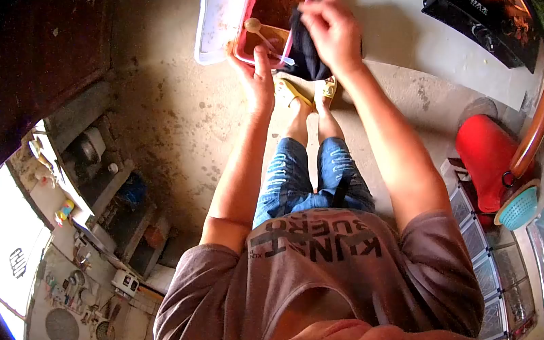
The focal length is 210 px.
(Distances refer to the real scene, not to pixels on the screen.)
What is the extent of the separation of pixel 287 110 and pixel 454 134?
118.0cm

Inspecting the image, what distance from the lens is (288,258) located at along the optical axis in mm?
225

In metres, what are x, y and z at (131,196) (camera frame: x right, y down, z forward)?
(-1.317, 0.249, 1.639)

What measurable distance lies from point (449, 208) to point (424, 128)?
3.888 feet

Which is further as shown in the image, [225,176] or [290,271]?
[225,176]

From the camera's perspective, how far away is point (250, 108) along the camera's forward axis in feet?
1.074

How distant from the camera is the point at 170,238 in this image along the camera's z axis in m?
2.098

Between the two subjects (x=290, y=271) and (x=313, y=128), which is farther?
(x=313, y=128)

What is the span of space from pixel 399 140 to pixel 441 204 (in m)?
0.110

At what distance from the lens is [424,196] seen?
226 mm

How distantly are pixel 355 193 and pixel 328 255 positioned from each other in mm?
357

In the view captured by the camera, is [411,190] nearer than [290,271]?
No

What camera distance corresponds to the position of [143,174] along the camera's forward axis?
5.415ft

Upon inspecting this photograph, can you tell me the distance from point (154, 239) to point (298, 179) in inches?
78.87

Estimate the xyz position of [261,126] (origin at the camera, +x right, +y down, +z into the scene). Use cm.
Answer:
(-1.7, -6.9, 33.4)

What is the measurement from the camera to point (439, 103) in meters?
0.925

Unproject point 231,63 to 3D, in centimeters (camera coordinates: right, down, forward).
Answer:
(-6.8, -16.9, 30.2)

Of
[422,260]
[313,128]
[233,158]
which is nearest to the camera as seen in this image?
[422,260]

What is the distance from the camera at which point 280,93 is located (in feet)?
3.465

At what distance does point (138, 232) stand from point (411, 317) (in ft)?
7.372

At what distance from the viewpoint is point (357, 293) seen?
17.9cm

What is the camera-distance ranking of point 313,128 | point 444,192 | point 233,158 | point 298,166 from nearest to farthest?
point 444,192 → point 233,158 → point 298,166 → point 313,128

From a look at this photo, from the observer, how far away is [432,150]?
1.171 meters
